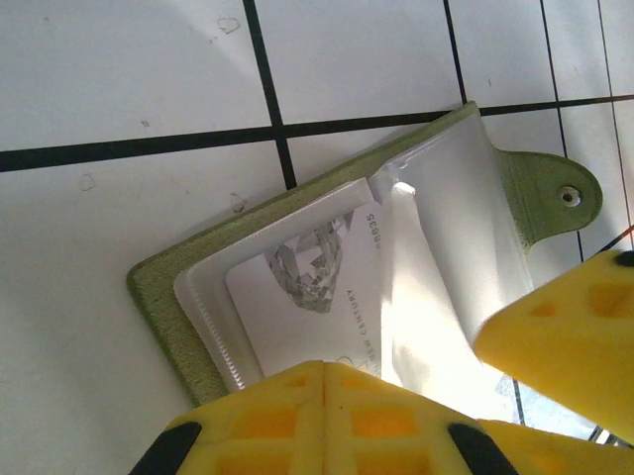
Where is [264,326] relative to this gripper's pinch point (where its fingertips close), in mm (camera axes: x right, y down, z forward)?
(-15, -12, 8)

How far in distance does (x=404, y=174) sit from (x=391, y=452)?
0.317ft

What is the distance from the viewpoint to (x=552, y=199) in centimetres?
17.7

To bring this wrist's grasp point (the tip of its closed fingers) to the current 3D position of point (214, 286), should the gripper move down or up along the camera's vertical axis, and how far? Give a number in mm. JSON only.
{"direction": "up", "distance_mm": 23}

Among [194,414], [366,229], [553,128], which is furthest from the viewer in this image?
[553,128]

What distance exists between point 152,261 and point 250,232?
0.025m

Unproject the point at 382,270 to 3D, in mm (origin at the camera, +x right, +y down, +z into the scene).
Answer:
(21, 10, 124)

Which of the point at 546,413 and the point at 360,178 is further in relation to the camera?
the point at 546,413

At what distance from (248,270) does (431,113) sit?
0.103 metres

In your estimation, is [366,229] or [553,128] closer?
[366,229]

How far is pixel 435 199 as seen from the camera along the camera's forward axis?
0.148 m

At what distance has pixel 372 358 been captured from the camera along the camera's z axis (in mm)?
121

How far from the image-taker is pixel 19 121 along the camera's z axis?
0.077 metres

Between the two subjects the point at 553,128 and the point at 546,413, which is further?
the point at 553,128

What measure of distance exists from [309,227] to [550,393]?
74 millimetres

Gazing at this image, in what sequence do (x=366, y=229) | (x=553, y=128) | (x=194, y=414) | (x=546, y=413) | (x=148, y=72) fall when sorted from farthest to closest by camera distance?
(x=553, y=128)
(x=546, y=413)
(x=366, y=229)
(x=148, y=72)
(x=194, y=414)

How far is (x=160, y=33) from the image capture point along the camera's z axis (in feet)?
0.308

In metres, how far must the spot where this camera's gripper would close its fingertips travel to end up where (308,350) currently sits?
0.015

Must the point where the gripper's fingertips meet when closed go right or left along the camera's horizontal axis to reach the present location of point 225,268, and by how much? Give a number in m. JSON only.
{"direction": "left", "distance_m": 0.024}

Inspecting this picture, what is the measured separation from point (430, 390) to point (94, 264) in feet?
0.386

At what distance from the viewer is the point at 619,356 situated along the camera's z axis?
0.080 metres

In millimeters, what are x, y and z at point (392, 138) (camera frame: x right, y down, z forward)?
(28, -37, 142)

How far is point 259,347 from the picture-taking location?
101 millimetres

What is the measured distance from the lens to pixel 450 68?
16.5 centimetres

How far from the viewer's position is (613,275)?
0.091 metres

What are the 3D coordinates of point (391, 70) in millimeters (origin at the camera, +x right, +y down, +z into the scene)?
(28, -62, 143)

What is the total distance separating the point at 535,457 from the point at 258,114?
3.95 inches
